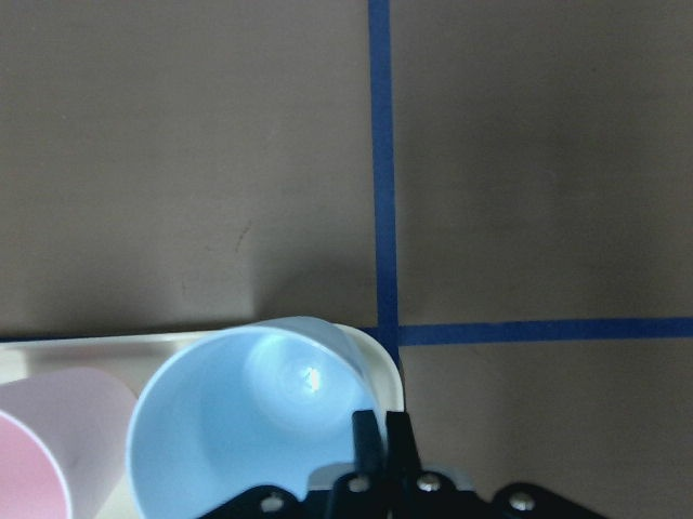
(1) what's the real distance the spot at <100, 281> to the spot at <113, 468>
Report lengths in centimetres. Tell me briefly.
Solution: It comes to 8.9 centimeters.
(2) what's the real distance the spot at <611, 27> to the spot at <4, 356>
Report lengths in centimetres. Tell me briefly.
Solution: It comes to 32.9 centimeters.
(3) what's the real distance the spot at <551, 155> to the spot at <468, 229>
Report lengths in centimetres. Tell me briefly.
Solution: It comes to 5.2 centimeters.
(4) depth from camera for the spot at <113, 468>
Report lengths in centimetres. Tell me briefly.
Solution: That's 20.6 centimeters.
